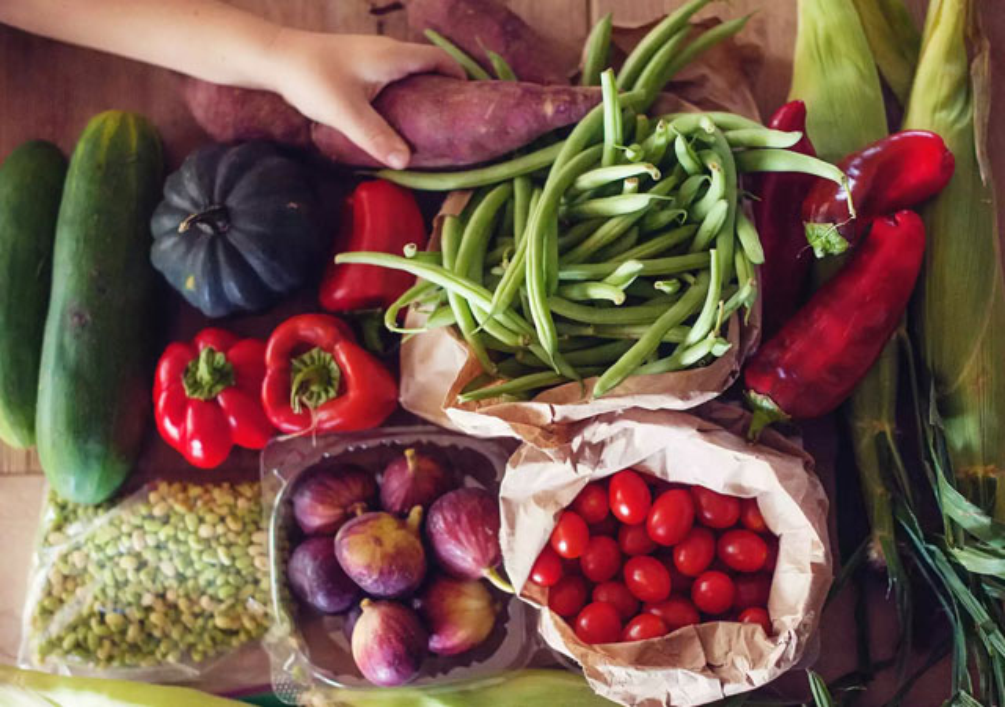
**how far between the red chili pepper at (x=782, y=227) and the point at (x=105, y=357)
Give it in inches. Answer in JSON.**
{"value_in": 14.9}

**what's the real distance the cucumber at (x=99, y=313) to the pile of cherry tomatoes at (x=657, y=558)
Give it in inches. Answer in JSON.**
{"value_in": 13.3}

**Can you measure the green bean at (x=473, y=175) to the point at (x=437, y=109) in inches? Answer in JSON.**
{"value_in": 1.6}

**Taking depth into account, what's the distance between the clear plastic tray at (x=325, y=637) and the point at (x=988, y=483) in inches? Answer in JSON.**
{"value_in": 14.6}

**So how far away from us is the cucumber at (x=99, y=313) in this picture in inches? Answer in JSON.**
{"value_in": 29.4}

